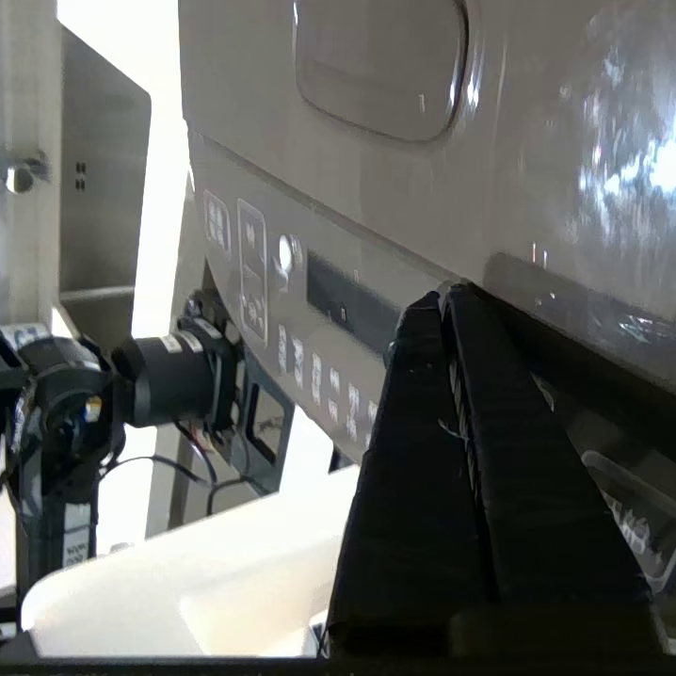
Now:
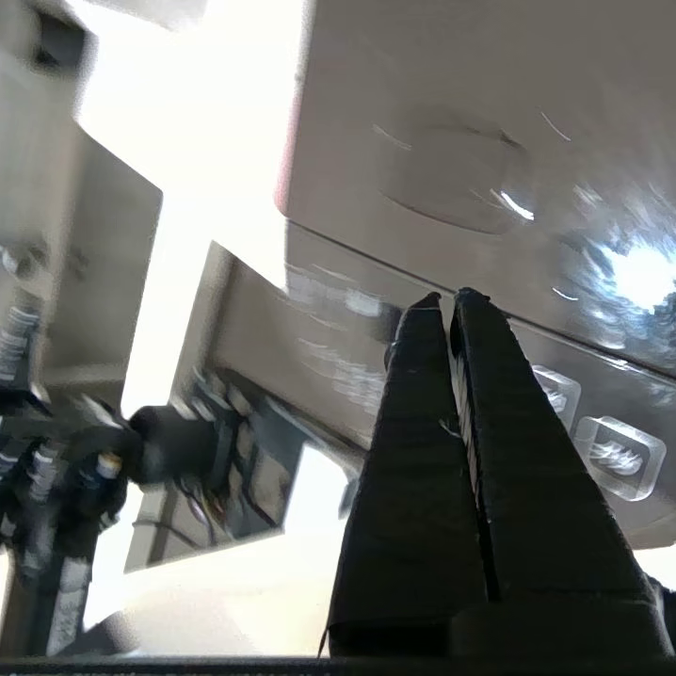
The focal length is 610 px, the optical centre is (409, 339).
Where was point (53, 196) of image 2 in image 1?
[42, 99]
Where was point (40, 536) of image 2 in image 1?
[29, 483]
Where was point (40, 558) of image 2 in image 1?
[34, 505]
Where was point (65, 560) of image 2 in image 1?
[64, 504]
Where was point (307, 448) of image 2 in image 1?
hidden
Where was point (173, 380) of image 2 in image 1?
[173, 301]
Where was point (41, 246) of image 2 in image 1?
[37, 155]
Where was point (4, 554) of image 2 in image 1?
[4, 497]
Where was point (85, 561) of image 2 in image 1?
[86, 503]
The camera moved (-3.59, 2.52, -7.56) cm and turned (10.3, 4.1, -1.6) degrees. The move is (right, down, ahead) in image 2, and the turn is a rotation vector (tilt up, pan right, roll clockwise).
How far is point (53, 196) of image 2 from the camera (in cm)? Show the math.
Same point in image 1: (42, 99)
Lens distortion: small
With the camera's turn undone = (42, 99) rotated by (-10.3, -4.1, 1.6) degrees = (8, 200)
Shift in x = 8 - 53 = -45 px
Pixels from centre = 8 - 409 = -401 px
Depth = (focal length * move right - pixels from centre * move ahead) / shift = (610 * (-3.59) - (-401) * (-7.56)) / (-45) = (-2189.9 - 3031.56) / (-45) = -5221.46 / (-45) = 116.0 cm
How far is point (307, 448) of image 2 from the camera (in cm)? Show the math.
Same point in image 1: hidden, so can't triangulate
Estimated depth ≈ 57.2 cm
